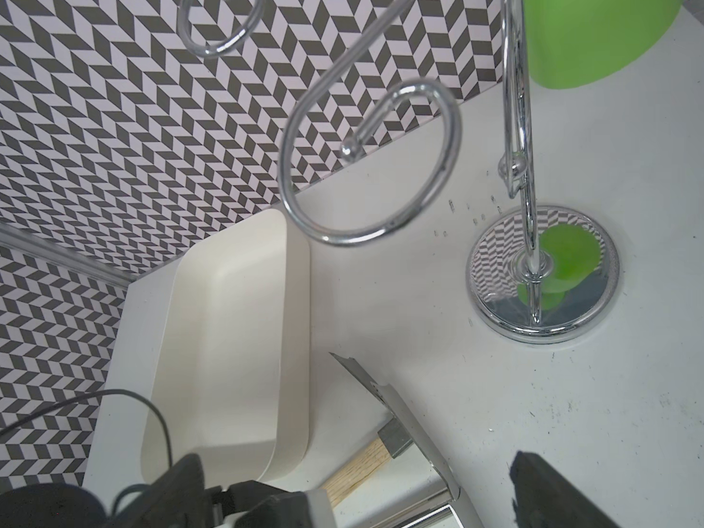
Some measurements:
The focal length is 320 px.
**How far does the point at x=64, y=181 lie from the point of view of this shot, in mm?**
543 millimeters

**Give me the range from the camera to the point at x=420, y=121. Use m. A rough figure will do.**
0.52 meters

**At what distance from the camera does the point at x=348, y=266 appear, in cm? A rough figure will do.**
47 centimeters

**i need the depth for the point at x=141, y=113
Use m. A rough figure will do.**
0.47 meters

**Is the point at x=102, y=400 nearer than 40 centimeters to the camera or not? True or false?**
false

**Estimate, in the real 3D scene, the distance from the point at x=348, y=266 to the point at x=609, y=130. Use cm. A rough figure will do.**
33 centimeters

